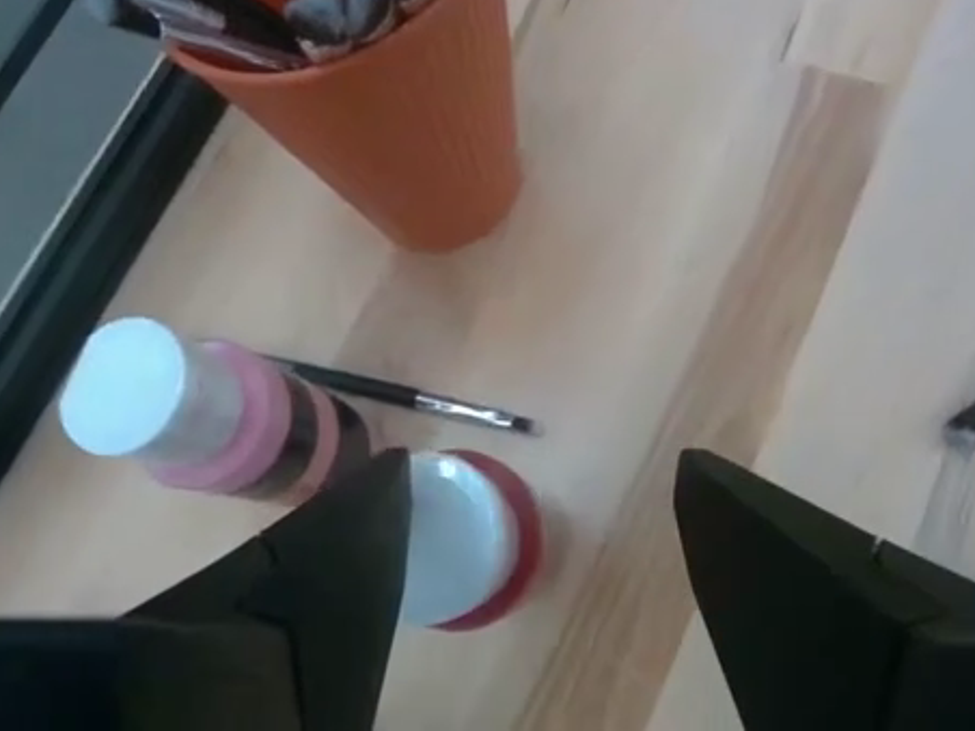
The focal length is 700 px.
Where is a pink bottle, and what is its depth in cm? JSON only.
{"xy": [180, 404], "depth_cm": 12.6}
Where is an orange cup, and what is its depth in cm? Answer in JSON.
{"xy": [391, 117], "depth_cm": 15.5}
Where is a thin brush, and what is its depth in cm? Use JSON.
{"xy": [967, 428], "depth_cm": 18.5}
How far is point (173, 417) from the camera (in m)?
0.125
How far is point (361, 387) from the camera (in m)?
0.224
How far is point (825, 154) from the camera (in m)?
0.220
